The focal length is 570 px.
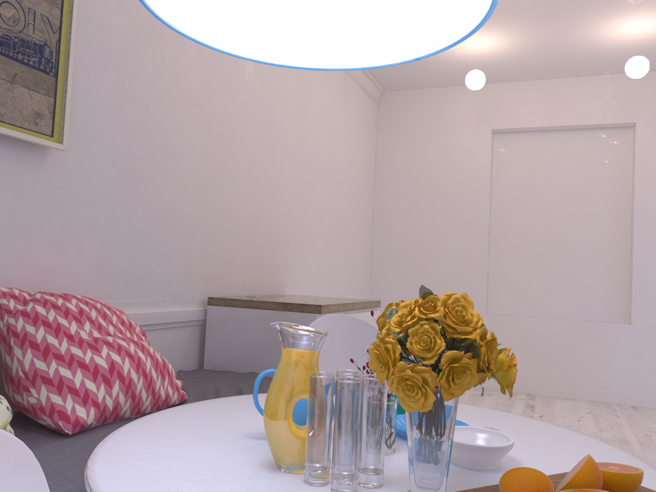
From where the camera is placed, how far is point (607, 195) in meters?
5.19

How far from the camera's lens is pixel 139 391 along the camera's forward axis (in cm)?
184

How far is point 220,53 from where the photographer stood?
315 cm

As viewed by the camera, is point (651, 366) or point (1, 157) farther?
point (651, 366)

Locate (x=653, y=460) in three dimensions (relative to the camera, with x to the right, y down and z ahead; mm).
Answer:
(1912, 1260, 3341)

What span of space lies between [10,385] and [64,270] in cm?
58

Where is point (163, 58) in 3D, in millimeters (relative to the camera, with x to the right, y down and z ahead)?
(-781, -887, 2690)

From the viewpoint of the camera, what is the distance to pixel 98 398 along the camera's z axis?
170cm

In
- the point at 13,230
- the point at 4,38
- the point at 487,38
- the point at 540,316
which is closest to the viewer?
the point at 4,38

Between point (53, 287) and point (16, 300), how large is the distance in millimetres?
312

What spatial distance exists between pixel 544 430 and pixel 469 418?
0.61ft

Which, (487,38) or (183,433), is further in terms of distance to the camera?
(487,38)

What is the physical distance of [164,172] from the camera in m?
2.72

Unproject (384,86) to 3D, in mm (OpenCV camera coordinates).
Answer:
(574, -1619, 5753)

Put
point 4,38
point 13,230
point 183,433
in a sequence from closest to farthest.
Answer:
point 183,433
point 4,38
point 13,230

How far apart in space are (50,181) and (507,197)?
4.39 metres

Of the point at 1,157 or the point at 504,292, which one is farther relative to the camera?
the point at 504,292

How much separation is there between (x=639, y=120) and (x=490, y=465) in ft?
16.0

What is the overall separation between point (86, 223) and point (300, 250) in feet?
6.79

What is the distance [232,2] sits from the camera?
1093 mm

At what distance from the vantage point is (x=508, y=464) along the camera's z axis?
1131mm

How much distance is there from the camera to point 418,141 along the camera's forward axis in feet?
18.8

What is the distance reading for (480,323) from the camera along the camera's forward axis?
0.86 metres
